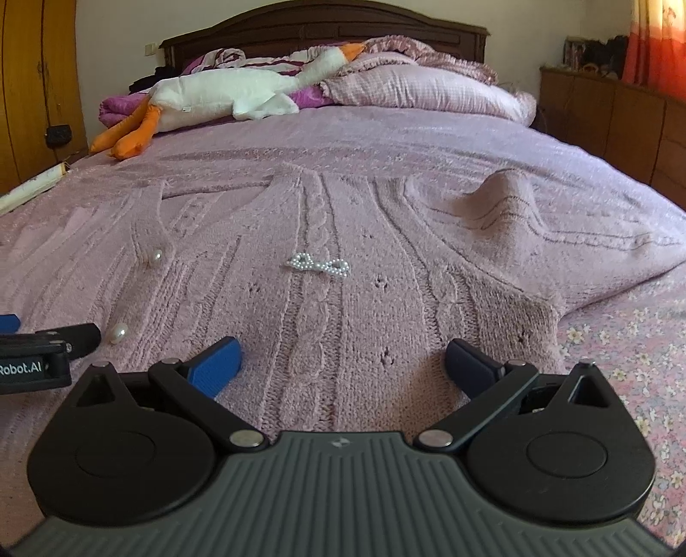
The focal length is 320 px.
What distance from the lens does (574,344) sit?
138mm

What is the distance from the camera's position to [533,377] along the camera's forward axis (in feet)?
0.253

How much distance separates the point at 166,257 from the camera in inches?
8.21

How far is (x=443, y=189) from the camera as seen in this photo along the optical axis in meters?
0.316

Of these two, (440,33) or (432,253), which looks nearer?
(432,253)

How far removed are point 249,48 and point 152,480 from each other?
211.2 centimetres

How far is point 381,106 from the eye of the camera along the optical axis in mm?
1003

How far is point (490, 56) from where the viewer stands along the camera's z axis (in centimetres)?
162.1

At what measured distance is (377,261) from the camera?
20.9cm

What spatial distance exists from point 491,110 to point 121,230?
1.265 metres

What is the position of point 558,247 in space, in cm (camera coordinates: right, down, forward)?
(18.1, -1.8, 22.3)

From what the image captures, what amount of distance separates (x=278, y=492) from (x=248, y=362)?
0.110m

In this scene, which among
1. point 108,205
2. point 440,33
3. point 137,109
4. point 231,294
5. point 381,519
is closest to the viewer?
point 381,519

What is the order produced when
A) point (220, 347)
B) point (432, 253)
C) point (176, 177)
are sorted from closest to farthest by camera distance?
1. point (220, 347)
2. point (432, 253)
3. point (176, 177)

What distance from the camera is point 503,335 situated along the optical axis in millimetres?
152

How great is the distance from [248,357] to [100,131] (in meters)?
2.783

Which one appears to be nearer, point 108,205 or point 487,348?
point 487,348

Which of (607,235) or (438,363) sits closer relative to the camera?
(438,363)

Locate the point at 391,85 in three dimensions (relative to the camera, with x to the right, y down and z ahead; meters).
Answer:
(0.176, -0.642, 0.982)

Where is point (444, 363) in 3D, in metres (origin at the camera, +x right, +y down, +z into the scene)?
(0.048, 0.044, 0.140)

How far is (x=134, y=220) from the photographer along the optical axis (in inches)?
10.60

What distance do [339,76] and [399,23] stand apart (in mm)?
1049

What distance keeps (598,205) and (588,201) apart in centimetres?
1.6
